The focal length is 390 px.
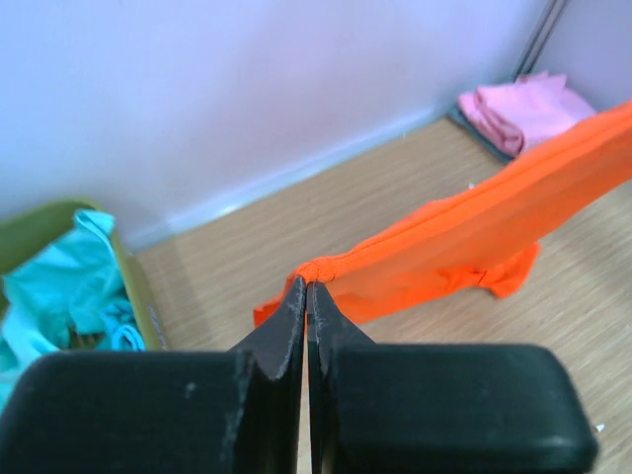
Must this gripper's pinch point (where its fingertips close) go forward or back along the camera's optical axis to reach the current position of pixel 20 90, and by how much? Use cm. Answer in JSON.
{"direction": "forward", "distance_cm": 28.8}

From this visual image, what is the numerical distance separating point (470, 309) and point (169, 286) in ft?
1.652

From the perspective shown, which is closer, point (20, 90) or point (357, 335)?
point (357, 335)

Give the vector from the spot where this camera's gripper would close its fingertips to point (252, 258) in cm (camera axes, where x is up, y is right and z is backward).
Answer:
(-1.5, -11.0, -53.5)

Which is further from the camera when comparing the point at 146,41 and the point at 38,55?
the point at 146,41

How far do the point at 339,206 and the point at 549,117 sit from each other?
45.5 cm

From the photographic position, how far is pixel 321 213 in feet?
2.405

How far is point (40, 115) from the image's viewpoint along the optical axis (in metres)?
0.468

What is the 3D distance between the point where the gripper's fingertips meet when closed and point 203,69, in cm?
48.1

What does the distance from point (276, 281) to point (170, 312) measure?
179 mm

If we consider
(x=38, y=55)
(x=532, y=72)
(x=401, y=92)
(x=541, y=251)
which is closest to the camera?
(x=38, y=55)

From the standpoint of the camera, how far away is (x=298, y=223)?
0.721m

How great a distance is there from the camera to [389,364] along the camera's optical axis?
0.109 feet

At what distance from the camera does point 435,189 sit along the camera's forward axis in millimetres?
760

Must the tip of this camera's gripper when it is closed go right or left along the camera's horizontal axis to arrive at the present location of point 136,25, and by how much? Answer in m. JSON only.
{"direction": "left", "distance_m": 0.206}

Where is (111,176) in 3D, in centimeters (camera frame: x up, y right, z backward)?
(9.6, -31.3, -58.5)

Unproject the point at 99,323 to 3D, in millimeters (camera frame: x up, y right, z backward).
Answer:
(-126, -326, -576)

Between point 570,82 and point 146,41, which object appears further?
point 570,82

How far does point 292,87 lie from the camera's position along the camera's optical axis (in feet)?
2.070

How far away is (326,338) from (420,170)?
0.746m

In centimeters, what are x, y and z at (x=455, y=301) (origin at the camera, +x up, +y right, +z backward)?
(-10.3, 22.9, -63.9)

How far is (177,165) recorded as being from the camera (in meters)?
0.634

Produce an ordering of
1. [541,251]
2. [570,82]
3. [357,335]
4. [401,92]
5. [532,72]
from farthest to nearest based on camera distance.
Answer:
[532,72] → [570,82] → [401,92] → [541,251] → [357,335]

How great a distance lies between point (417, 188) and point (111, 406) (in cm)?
77.1

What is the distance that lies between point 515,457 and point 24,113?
58.7 cm

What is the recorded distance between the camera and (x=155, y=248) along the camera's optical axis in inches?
27.38

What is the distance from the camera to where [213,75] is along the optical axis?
0.545 metres
